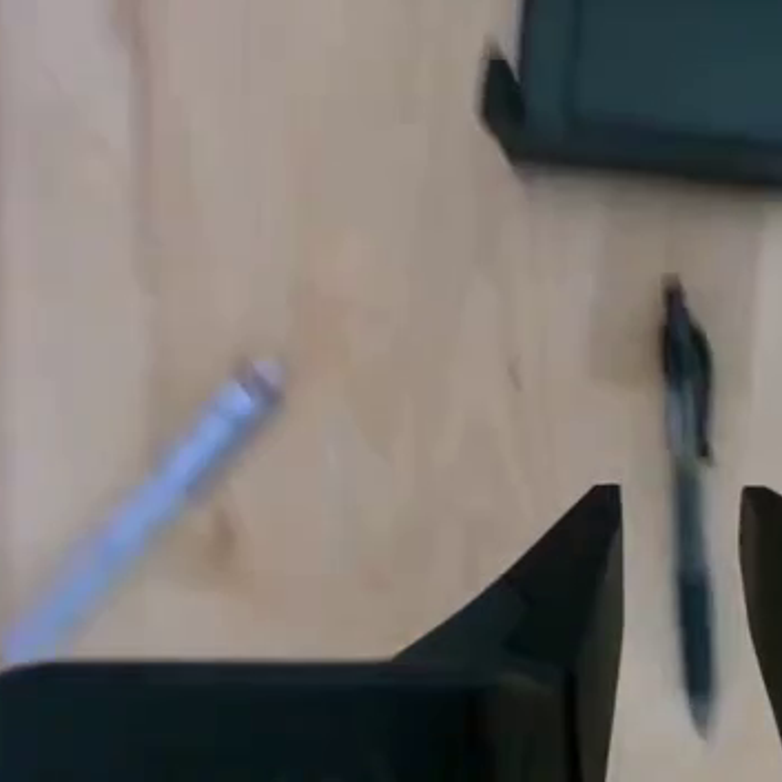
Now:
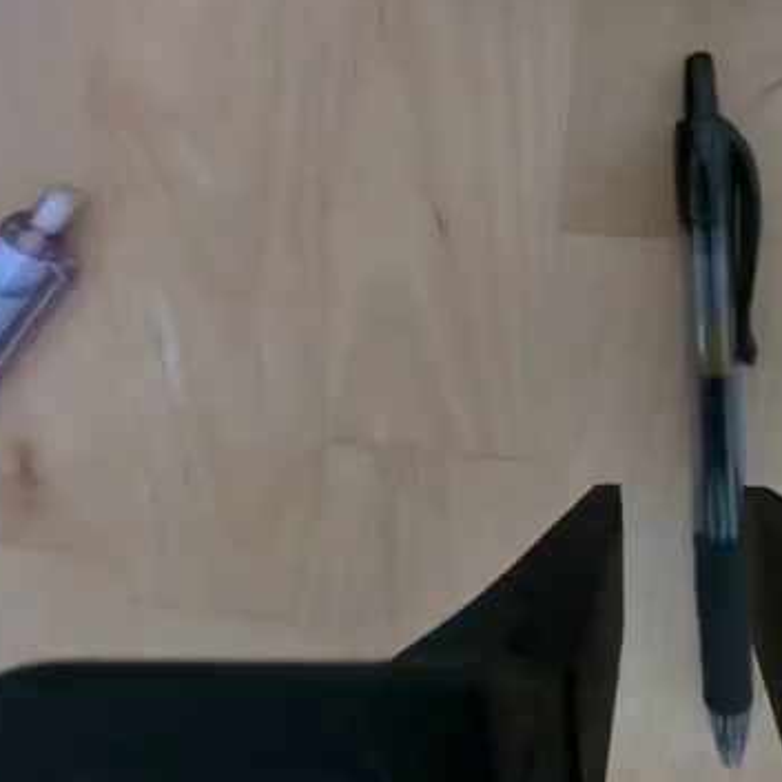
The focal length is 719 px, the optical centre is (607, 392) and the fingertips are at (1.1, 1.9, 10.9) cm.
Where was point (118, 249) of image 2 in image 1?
[308, 394]
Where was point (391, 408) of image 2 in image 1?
[475, 493]
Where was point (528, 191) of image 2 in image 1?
[567, 354]
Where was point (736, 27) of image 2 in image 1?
[695, 256]
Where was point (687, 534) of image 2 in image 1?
[673, 581]
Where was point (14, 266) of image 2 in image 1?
[243, 403]
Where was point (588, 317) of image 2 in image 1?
[603, 435]
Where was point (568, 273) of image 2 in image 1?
[591, 407]
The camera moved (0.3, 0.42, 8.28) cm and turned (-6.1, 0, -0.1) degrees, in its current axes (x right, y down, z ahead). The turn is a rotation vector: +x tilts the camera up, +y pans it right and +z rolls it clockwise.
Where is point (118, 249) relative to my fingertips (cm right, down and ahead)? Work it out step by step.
In image 1: (308, 394)
Lens distortion: small
Corrected for the turn = (308, 394) rotated by (6.1, 0, 0.1) degrees = (306, 317)
Shift in x = 306 − 118 = 188 px
Pixels from centre = 306 − 607 = -301 px
Depth = (focal length × move right − pixels from centre × move ahead) ÷ shift = (719 × 0.3 − (-301) × 8.28) ÷ 188 = (215.7 − (-2492.28)) ÷ 188 = 2707.98 ÷ 188 = 14.4 cm
Right of the camera = (x − centre x) × depth ÷ focal length = (118 − 607) × 14.4 ÷ 719 = -9.8 cm
Down from the camera = (y − centre y) × depth ÷ focal length = (249 − 392) × 14.4 ÷ 719 = -2.9 cm
Offset = (right, down, depth) − fingertips = (-9.8, -2.9, 14.4) − (1.1, 1.9, 10.9) = (-10.9, -4.8, 3.5) cm
Would closing now pinch that exact spot? no
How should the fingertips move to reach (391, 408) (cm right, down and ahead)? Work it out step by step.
In image 1: (475, 493)
Lens distortion: small
Corrected for the turn = (475, 493) rotated by (6.1, 0, 0.1) degrees = (476, 416)
Shift in x = 476 − 391 = 85 px
Pixels from centre = 476 − 607 = -131 px
Depth = (focal length × move right − pixels from centre × move ahead) ÷ shift = (719 × 0.3 − (-131) × 8.28) ÷ 85 = (215.7 − (-1084.68)) ÷ 85 = 1300.38 ÷ 85 = 15.3 cm
Right of the camera = (x − centre x) × depth ÷ focal length = (391 − 607) × 15.3 ÷ 719 = -4.6 cm
Down from the camera = (y − centre y) × depth ÷ focal length = (408 − 392) × 15.3 ÷ 719 = 0.3 cm
Offset = (right, down, depth) − fingertips = (-4.6, 0.3, 15.3) − (1.1, 1.9, 10.9) = (-5.7, -1.6, 4.4) cm
Would closing now pinch that exact spot? no
